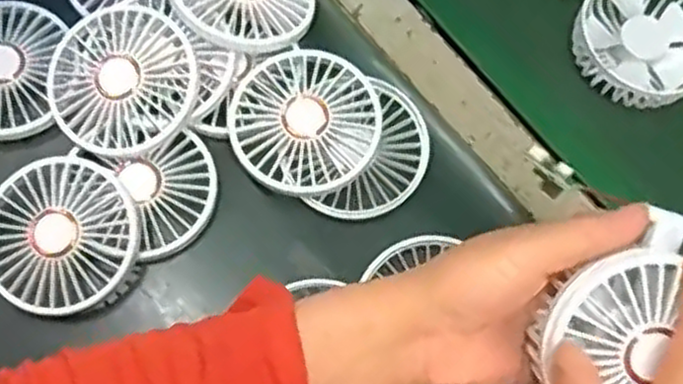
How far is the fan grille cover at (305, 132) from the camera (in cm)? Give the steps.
Endpoints: (227, 123), (382, 123)
Real size ≈ 9.3 cm
Apparent size = 382 − 227 = 155 px
Focal length ≈ 760 px
Depth = focal length × real size / apparent size = 760 × 9.3 / 155 = 45.6 cm
